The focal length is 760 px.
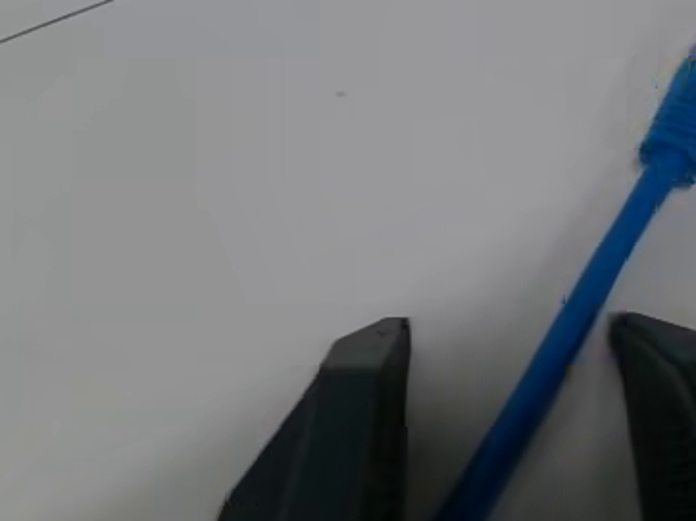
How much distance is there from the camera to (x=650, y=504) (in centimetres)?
7.6

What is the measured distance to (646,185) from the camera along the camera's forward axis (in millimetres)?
107

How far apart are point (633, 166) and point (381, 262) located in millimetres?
43

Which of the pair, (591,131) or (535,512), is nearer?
(535,512)

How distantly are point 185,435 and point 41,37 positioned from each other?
0.289 feet

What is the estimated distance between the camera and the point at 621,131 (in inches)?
4.71

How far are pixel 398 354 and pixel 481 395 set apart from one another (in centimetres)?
2.2

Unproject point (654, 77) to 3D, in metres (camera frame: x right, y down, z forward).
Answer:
(0.052, -0.031, 0.125)

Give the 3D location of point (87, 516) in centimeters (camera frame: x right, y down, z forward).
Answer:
(-3.1, 3.1, 9.4)

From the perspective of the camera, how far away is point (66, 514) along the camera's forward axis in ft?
0.311

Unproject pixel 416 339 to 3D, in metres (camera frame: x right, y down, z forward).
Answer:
(0.009, 0.011, 0.103)

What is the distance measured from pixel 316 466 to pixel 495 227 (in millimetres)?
55

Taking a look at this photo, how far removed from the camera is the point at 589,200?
113mm

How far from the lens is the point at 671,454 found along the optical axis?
7.2cm

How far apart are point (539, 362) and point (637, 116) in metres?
0.051

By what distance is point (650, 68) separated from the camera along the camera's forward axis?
0.126 metres

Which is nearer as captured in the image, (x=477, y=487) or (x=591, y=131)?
(x=477, y=487)

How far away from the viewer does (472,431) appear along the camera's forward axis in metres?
0.095

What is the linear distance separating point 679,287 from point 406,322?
41mm

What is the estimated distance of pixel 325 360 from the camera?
0.080m
